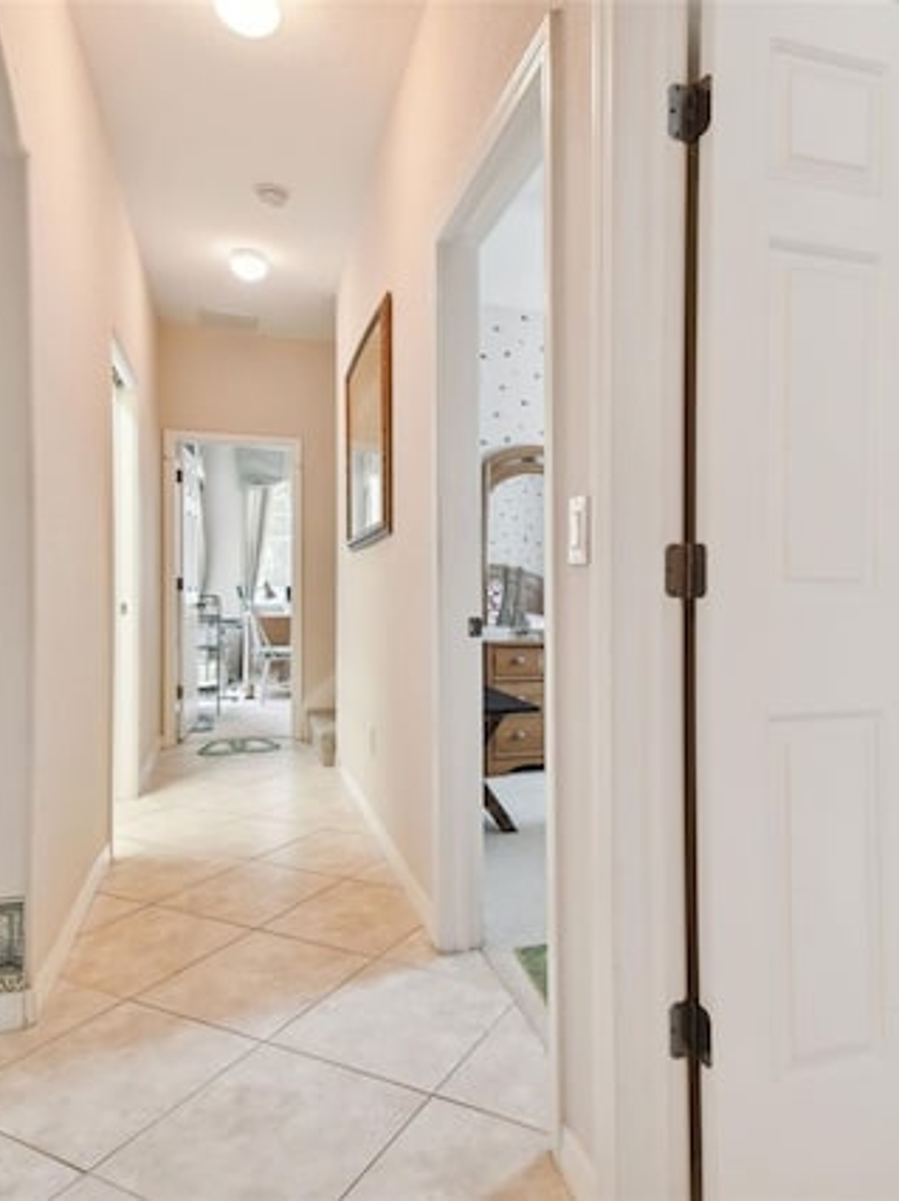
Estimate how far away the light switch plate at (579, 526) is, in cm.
132.3
